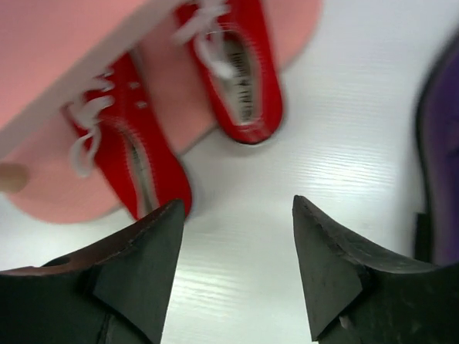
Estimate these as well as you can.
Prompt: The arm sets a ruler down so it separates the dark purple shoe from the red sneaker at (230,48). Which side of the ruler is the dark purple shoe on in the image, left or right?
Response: right

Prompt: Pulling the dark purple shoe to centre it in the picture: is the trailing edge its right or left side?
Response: right

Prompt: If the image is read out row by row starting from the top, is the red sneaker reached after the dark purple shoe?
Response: no

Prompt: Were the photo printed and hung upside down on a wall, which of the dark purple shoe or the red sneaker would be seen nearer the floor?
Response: the red sneaker

